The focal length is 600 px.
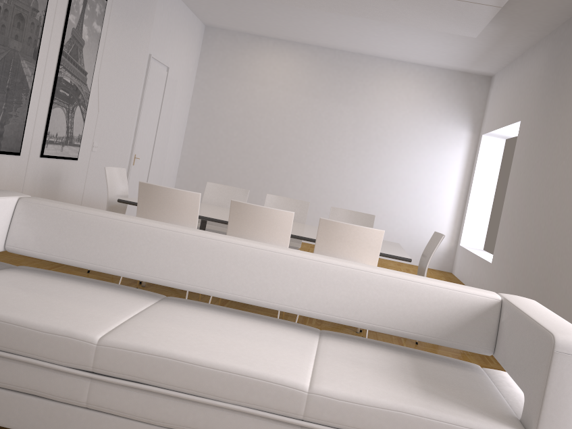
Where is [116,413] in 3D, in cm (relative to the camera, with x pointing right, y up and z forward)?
(-59, -69, 213)

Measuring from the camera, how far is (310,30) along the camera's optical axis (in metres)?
9.52

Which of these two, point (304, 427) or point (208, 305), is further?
point (208, 305)

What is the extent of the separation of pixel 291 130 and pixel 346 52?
1689mm

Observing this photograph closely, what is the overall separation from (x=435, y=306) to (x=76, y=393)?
1.48m

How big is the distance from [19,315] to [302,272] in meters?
1.14

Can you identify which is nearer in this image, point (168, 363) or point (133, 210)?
point (168, 363)

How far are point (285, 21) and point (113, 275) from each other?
5.51 meters

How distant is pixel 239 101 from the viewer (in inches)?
425

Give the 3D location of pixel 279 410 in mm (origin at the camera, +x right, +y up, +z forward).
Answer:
(-22, -661, 2054)

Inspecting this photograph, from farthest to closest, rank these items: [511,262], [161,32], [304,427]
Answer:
[161,32] → [511,262] → [304,427]

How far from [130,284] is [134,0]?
3.77m

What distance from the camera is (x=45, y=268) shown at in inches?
203

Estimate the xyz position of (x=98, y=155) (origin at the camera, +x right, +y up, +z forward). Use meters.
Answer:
(-2.21, 0.69, 7.09)

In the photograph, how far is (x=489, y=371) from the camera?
270 cm

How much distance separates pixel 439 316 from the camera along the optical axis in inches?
102

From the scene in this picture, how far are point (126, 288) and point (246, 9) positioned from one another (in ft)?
23.2

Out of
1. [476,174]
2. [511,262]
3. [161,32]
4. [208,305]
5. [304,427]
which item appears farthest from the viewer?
[476,174]

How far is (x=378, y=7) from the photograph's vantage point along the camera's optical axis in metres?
6.99

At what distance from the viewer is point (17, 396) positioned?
217 centimetres

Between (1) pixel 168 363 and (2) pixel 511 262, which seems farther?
(2) pixel 511 262

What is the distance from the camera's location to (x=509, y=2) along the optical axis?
6451 millimetres

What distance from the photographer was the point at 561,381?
6.42ft
